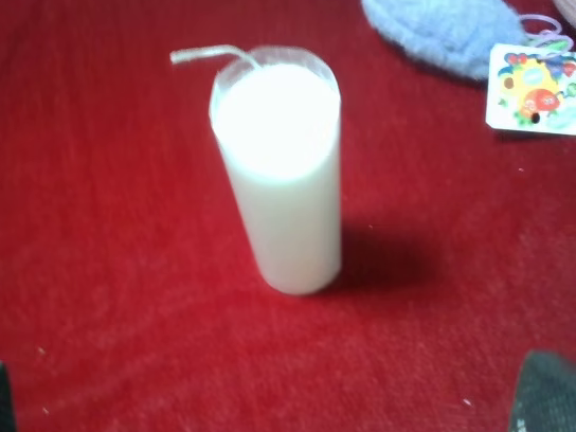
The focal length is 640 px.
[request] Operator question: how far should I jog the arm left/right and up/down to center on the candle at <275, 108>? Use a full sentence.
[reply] Centering the claw on the candle at <275, 108> means moving it 1.0 cm to the right and 2.9 cm up.
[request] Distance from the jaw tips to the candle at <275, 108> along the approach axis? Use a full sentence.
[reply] Along the gripper's pointing direction, the candle at <275, 108> lies ahead of the fingertips by 13.7 cm.
